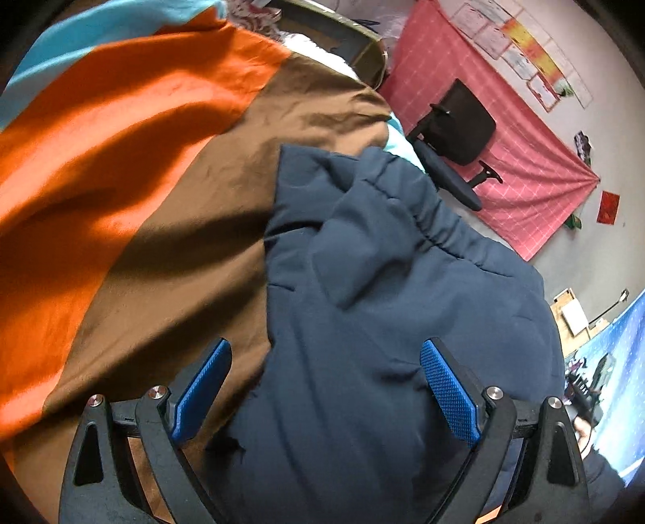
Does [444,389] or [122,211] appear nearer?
[444,389]

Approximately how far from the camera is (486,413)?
0.192 ft

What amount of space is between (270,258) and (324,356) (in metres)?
0.07

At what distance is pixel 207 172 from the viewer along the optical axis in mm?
165

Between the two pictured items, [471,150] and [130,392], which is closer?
[130,392]

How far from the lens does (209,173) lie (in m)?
0.17

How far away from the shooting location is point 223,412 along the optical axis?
109mm

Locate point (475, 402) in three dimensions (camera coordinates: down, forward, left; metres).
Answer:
(0.044, 0.062, -0.051)

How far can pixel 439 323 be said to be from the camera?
5.63 inches

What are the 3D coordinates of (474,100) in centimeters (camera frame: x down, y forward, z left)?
(-102.3, 100.8, -90.4)

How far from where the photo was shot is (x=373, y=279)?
15.0 centimetres

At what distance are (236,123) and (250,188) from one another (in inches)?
3.45

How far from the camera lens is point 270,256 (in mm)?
161

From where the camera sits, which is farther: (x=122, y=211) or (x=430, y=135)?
(x=430, y=135)

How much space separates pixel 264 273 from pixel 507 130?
1847 mm

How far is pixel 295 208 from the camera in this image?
17.3 centimetres
